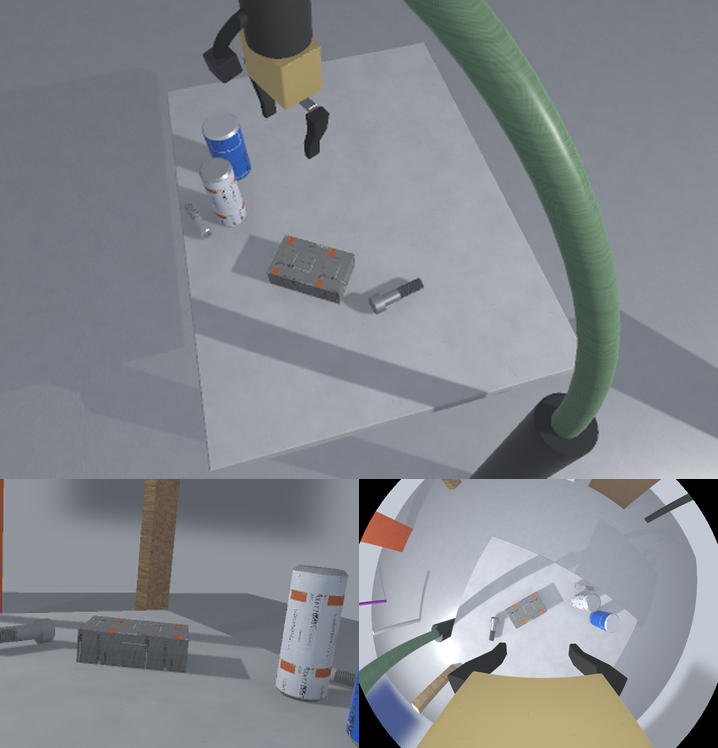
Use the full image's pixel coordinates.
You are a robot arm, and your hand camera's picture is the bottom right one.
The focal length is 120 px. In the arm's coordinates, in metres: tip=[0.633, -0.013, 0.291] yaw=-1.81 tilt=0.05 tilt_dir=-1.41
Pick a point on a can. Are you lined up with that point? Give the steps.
Can: at (587, 601)
Spot straight below the gripper: (534, 616)
Error right in the image ≈ 0.142 m
Error up in the image ≈ 0.056 m
Image right, in the arm's axes = (cos(yaw), sin(yaw)) = (cos(-1.81), sin(-1.81)) = (-0.237, -0.972)
Image up, in the arm's axes = (-sin(yaw), cos(yaw)) = (0.972, -0.237)
Move = error right × image right + error up × image up = 0.142 × (-0.237, -0.972) + 0.056 × (0.972, -0.237) = (0.021, -0.151) m
Goal = tip + move = (0.633, -0.013) + (0.021, -0.151) = (0.654, -0.164) m
Length of the move = √(0.021² + (-0.151)²) = 0.152 m
Lined up (within 0.02 m)? 0.152 ≥ 0.02, so no
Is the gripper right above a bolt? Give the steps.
Bolt: at (493, 627)
Spot straight below the gripper: (534, 616)
Error right in the image ≈ -0.154 m
Error up in the image ≈ -0.046 m
Image right, in the arm's axes = (cos(yaw), sin(yaw)) = (cos(-1.81), sin(-1.81)) = (-0.237, -0.972)
Image up, in the arm's axes = (-sin(yaw), cos(yaw)) = (0.972, -0.237)
Move = error right × image right + error up × image up = -0.154 × (-0.237, -0.972) + (-0.046) × (0.972, -0.237) = (-0.008, 0.161) m
Goal = tip + move = (0.633, -0.013) + (-0.008, 0.161) = (0.625, 0.148) m
Length of the move = √((-0.008)² + 0.161²) = 0.161 m
Lined up (within 0.02 m)? 0.161 ≥ 0.02, so no
